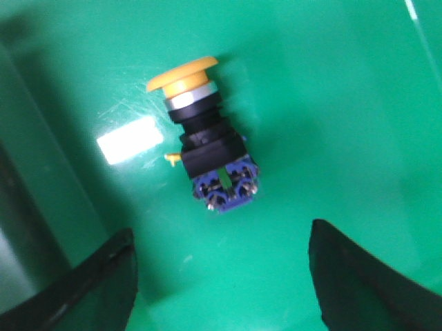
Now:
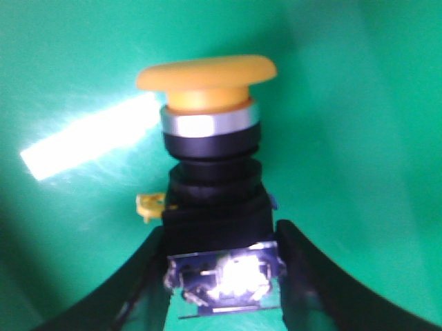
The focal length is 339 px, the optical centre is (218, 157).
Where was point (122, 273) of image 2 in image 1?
on the gripper
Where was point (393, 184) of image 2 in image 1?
[369, 134]
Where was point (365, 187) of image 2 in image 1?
[348, 136]
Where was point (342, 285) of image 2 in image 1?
on the gripper
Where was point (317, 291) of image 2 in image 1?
on the gripper
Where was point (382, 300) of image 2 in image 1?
on the gripper
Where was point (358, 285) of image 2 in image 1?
on the gripper
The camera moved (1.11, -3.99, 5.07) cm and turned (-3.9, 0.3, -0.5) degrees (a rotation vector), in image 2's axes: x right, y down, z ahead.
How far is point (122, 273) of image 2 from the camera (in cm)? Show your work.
Same point in image 1: it moves with the camera, so can't triangulate
Depth ≈ 8.3 cm
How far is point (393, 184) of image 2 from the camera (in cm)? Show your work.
Same point in image 1: (369, 134)
Lens distortion: small
Corrected for the turn = (369, 134) rotated by (3.9, -0.3, 0.5) degrees = (368, 112)
Disparity in y = 112 − 184 = -72 px
Pixels from centre = 112 − 157 = -45 px
Depth = (focal length × move down − pixels from centre × move ahead) ÷ disparity = (339 × (-3.99) − (-45) × 5.07) ÷ (-72) = (-1352.61 − (-228.15)) ÷ (-72) = -1124.46 ÷ (-72) = 15.6 cm
